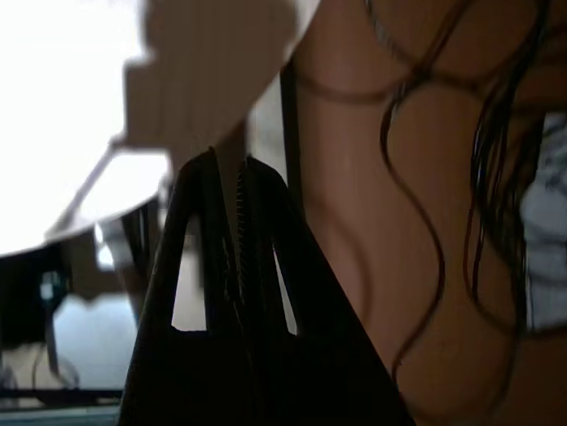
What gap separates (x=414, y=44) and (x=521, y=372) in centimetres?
51.1

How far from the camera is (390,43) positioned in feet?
2.193

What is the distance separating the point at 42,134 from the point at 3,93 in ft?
0.121

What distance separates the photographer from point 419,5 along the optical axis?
0.670 metres

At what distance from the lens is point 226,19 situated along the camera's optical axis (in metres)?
0.340

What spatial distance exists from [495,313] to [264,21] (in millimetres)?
617

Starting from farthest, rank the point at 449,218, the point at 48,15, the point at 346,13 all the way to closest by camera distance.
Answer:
the point at 449,218
the point at 346,13
the point at 48,15

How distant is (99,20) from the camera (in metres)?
0.322

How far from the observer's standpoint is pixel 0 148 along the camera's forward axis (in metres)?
0.331

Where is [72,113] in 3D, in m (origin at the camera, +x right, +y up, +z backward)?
(-0.143, 0.067, -0.336)

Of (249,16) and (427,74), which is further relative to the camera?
(427,74)

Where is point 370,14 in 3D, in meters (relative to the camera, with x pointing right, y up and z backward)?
(0.102, 0.241, -0.650)

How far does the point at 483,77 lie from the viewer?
701 millimetres

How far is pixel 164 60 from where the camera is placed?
33.9 centimetres

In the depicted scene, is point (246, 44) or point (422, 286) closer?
point (246, 44)

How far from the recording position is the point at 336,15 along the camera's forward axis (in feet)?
2.103

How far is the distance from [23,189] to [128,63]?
11.5 cm

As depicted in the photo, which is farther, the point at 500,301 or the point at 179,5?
the point at 500,301

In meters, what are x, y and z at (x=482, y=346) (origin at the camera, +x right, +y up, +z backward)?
(0.280, -0.191, -0.822)

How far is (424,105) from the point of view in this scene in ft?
2.291

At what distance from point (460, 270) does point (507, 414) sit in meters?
0.256

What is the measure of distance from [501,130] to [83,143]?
0.564m

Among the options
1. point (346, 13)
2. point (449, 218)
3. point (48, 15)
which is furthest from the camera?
point (449, 218)
